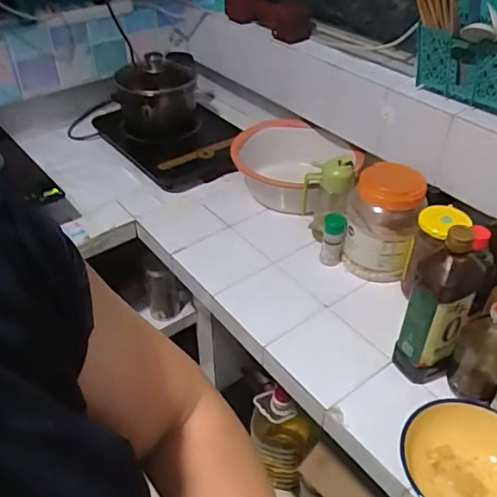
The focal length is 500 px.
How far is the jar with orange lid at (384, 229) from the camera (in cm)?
94.1
